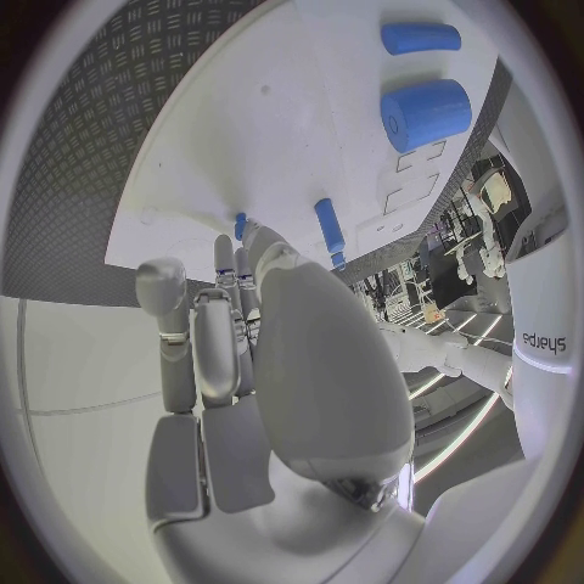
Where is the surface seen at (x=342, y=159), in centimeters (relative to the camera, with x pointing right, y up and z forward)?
(4.7, 8.7, 11.4)

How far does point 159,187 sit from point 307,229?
0.15 m

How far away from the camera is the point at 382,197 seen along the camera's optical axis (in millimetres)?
149

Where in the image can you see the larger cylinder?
[426, 114]

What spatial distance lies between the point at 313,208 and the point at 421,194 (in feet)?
0.45

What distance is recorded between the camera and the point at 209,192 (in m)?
0.10

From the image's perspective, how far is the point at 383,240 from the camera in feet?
0.97

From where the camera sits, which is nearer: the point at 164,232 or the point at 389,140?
the point at 389,140

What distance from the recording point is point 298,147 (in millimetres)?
91

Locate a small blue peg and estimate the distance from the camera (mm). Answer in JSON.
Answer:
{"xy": [240, 226], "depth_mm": 118}

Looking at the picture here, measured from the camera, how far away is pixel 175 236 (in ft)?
0.44

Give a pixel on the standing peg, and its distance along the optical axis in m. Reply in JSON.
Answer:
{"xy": [329, 226], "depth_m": 0.131}

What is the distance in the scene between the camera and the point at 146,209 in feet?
0.31

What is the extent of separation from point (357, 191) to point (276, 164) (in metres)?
0.10

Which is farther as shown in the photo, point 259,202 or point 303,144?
point 259,202

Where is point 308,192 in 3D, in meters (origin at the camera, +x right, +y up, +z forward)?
(0.019, 0.068, 0.131)

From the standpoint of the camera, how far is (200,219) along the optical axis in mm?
121

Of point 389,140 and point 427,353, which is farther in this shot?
point 427,353

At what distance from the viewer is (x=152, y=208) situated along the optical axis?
0.313 feet

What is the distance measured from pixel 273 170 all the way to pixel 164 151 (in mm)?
70
